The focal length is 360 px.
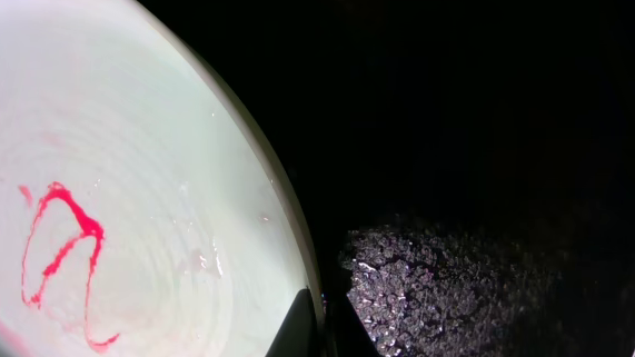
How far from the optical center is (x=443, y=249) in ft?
0.363

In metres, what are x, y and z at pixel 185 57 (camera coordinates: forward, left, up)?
(0.106, 0.039, 0.036)

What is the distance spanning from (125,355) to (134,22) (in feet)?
0.409

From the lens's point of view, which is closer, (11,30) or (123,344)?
(11,30)

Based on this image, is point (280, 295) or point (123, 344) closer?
point (280, 295)

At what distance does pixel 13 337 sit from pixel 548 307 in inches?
8.24

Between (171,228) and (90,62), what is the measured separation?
5.9 centimetres

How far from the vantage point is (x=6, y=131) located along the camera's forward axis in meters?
0.127

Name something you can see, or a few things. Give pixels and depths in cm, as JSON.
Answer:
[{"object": "glossy wet black tray", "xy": [493, 152], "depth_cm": 10.0}]

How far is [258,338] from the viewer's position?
12.1cm

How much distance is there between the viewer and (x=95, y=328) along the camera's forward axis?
142 millimetres

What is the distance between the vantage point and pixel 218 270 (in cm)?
12.0

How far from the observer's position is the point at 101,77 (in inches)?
4.46

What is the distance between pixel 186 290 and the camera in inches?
4.94

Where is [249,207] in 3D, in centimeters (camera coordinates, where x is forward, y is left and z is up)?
(11.1, 2.1, -0.9)

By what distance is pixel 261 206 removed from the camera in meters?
0.110

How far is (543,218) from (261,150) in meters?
0.083
